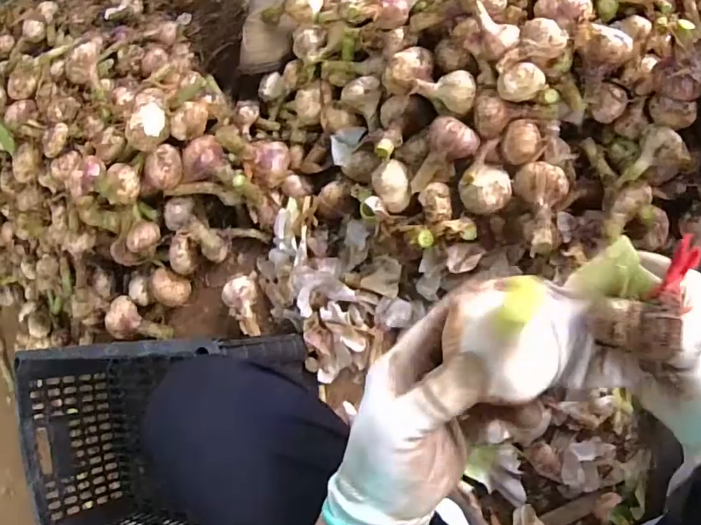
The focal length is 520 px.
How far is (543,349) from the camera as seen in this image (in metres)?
0.241

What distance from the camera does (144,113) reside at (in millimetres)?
652

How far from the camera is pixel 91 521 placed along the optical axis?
744 mm

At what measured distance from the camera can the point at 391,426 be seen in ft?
0.804

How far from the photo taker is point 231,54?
2.856 feet

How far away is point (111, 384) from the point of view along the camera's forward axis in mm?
830

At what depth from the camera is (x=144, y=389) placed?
0.828 metres

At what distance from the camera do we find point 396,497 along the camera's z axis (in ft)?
0.832

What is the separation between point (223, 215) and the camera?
0.802 meters
